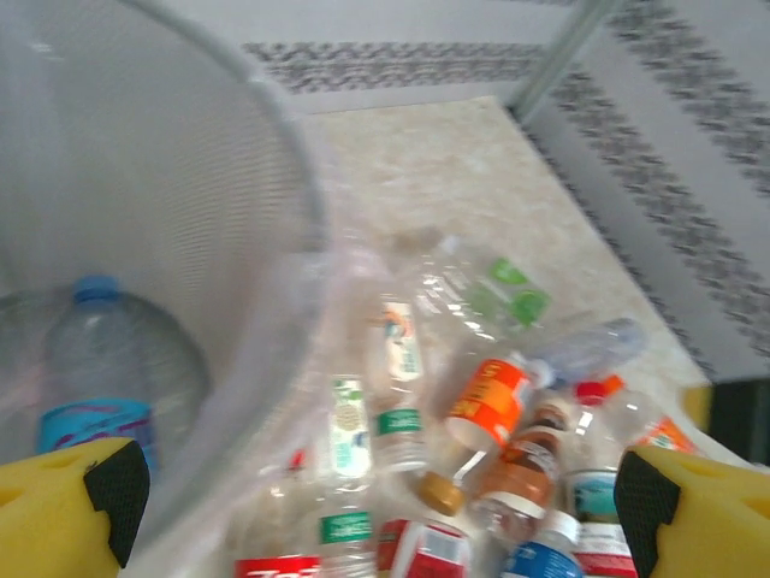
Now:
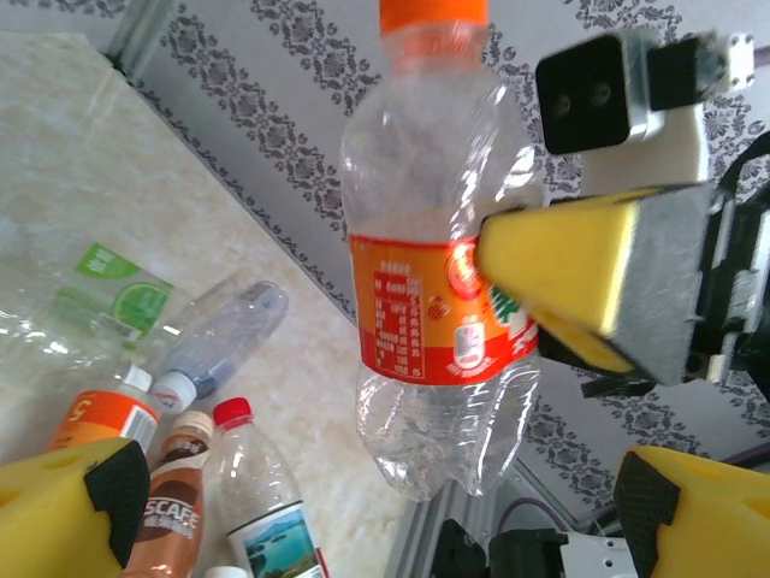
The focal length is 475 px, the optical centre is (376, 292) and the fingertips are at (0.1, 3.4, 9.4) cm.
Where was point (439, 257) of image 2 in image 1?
out of view
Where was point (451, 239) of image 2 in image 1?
out of view
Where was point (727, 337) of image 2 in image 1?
out of view
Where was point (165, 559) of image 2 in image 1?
[538, 485]
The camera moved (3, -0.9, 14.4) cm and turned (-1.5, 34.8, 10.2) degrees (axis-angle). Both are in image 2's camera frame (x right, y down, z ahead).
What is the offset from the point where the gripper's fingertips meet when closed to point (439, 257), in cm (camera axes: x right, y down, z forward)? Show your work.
In image 1: out of view, so can't triangulate
Depth ≈ 12.3 cm
Right of the camera = (x - centre x) · depth / focal length = (439 - 376) · 12.3 / 475 = 1.6 cm
Down from the camera = (y - centre y) · depth / focal length = (257 - 292) · 12.3 / 475 = -0.9 cm
From the fingertips = (right, down, depth) - fingertips = (1.6, -0.9, 12.3) - (0.1, 3.4, 9.4) = (1.5, -4.3, 2.9) cm
Would closing now pinch that exact spot? no
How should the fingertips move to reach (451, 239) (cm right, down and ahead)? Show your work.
In image 1: out of view, so can't triangulate
Depth ≈ 12.3 cm
Right of the camera = (x - centre x) · depth / focal length = (451 - 376) · 12.3 / 475 = 1.9 cm
Down from the camera = (y - centre y) · depth / focal length = (239 - 292) · 12.3 / 475 = -1.4 cm
From the fingertips = (right, down, depth) - fingertips = (1.9, -1.4, 12.3) - (0.1, 3.4, 9.4) = (1.8, -4.8, 2.9) cm
Would closing now pinch that exact spot? no
